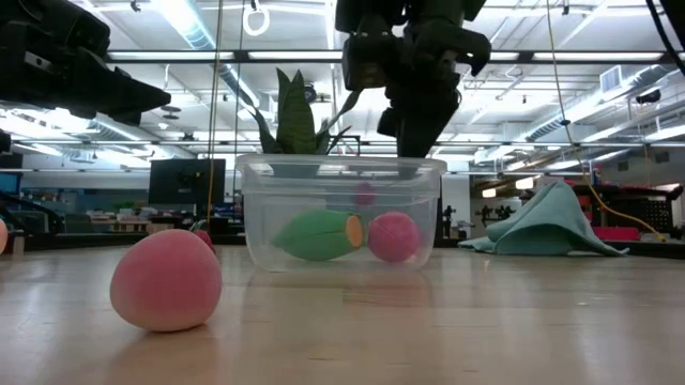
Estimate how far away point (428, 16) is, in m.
0.256
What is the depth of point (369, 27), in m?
0.308
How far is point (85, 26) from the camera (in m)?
0.377
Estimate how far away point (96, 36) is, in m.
0.397
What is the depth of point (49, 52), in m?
0.355
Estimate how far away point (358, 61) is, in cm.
32.0
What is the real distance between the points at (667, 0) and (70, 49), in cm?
67.4
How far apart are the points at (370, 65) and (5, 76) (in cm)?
31.1
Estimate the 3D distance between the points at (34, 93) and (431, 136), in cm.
35.7
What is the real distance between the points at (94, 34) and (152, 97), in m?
0.110
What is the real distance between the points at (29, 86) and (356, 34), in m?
0.305
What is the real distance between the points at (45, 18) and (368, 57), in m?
0.337
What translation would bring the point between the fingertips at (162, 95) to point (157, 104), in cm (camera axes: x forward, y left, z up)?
0.8, 0.9, -0.7
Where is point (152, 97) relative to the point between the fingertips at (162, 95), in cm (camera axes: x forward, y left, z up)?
-1.3, 0.4, -0.6
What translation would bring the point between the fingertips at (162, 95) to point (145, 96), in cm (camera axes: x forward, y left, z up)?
-1.5, 1.1, -0.5
